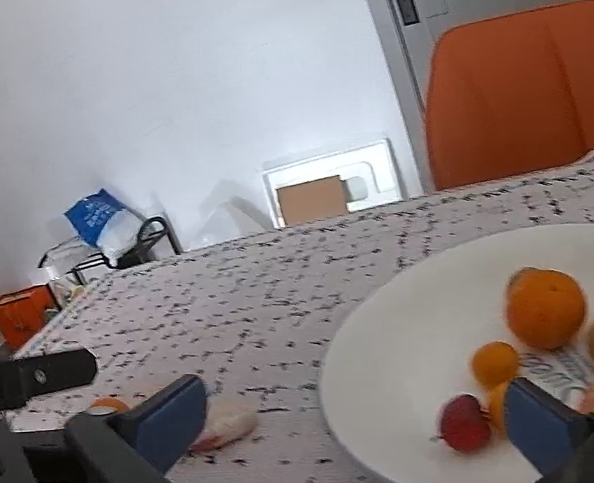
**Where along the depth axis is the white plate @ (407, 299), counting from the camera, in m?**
0.294 meters

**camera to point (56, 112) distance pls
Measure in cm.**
200.9 centimeters

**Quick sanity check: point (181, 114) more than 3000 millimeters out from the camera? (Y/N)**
N

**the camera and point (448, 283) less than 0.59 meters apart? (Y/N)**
Y

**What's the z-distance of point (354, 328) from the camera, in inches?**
10.8 inches

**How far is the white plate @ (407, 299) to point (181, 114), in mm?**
1737 millimeters

